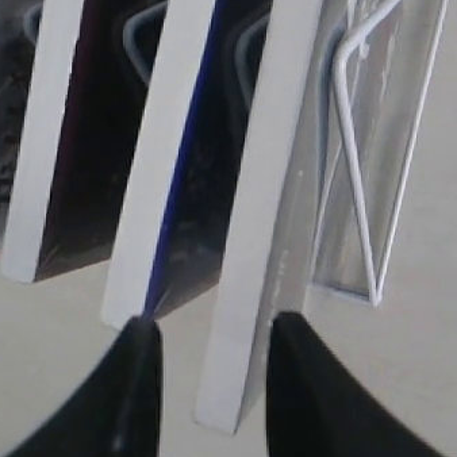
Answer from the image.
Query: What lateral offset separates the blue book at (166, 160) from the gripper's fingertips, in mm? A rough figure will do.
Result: 11 left
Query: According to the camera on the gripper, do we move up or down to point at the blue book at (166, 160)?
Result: up
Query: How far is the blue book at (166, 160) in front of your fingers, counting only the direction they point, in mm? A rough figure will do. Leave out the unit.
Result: 54
